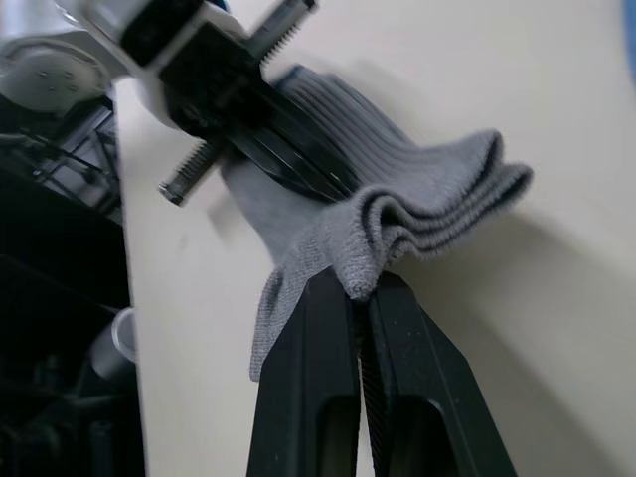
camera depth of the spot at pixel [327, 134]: 17.9 cm
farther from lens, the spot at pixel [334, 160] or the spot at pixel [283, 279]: The spot at pixel [334, 160]
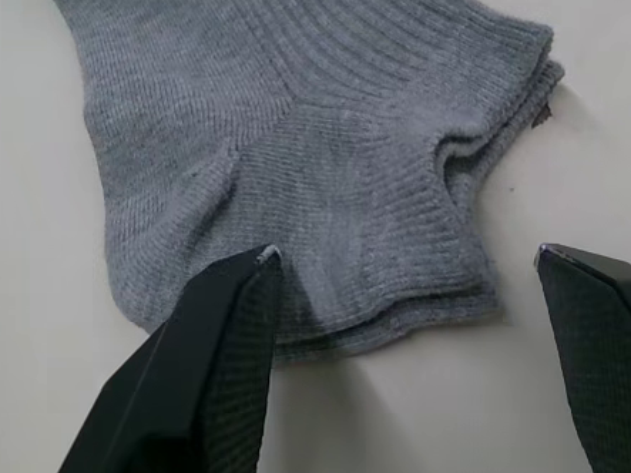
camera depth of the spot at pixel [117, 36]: 14.2 cm
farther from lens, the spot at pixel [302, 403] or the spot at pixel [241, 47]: The spot at pixel [241, 47]
